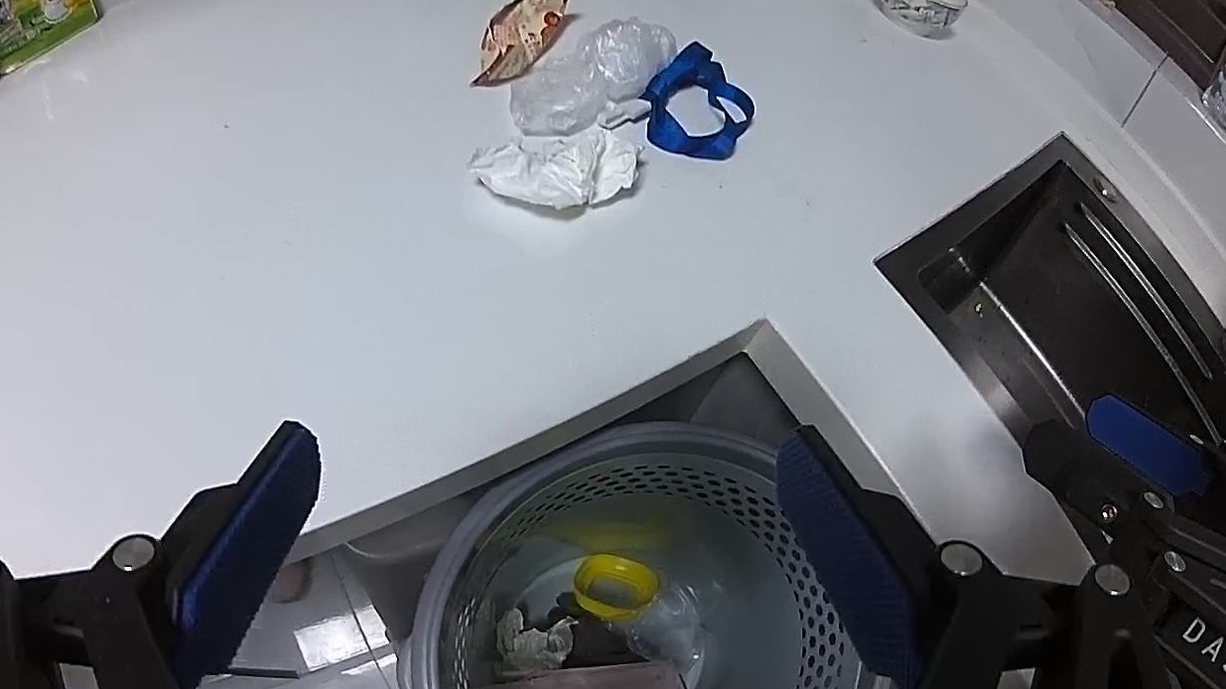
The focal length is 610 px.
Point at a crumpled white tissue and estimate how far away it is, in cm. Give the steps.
Pixel: (554, 171)
Opposite edges: (483, 186), (639, 157)
Span in the image = √((639 − 483)² + (186 − 157)²) = 159 px
Real span ≈ 8.9 cm
Depth = focal length × real span ÷ span in the image = 610 × 8.9 ÷ 159 = 34.1 cm
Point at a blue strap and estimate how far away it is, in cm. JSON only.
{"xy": [699, 108], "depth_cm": 42.0}
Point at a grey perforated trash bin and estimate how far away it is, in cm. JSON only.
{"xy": [748, 490], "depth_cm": 35.1}
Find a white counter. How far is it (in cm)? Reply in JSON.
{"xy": [250, 213], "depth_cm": 32.4}
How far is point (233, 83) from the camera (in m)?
0.402
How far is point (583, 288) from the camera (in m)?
0.312
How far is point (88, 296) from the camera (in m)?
0.276
